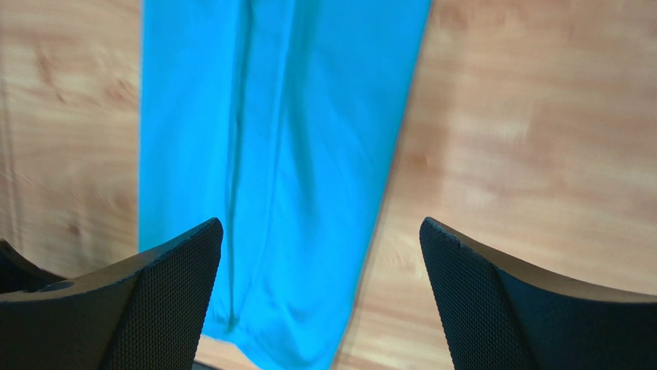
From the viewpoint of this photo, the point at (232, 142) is 28.5 cm away.
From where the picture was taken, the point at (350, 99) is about 25.0 cm away.
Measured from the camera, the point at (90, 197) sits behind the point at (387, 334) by 5.3 cm.
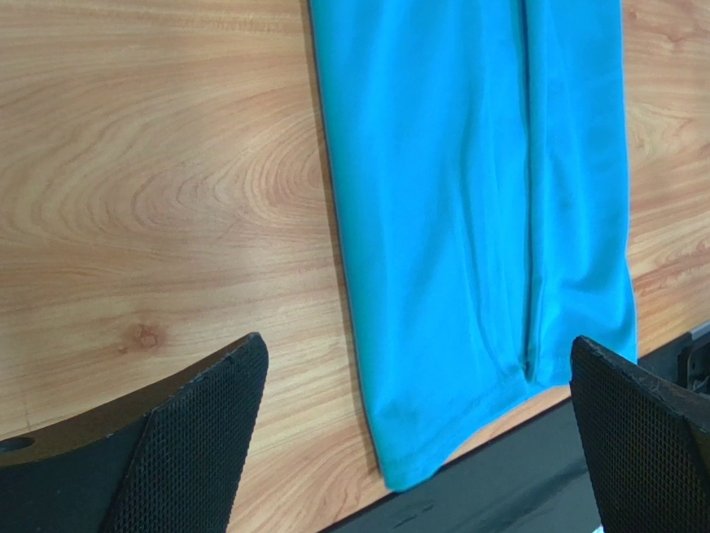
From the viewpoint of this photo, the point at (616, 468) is 10.4 cm away.
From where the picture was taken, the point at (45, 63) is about 18.5 cm away.
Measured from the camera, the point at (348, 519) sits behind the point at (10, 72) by 8.7 cm.
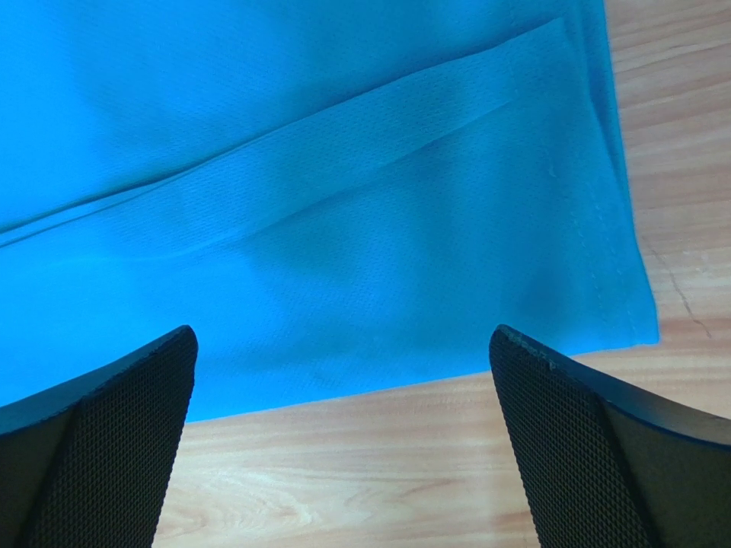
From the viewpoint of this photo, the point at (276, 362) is 19.6 cm away.
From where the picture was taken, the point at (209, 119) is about 15.5 cm away.
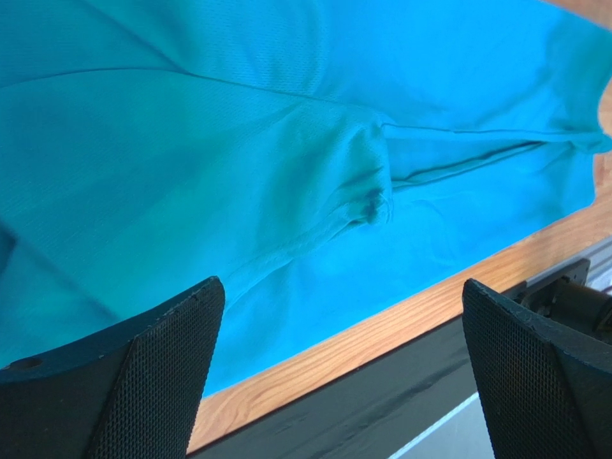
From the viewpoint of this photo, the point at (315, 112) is 22.0 cm away.
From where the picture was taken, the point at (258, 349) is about 24.6 cm away.
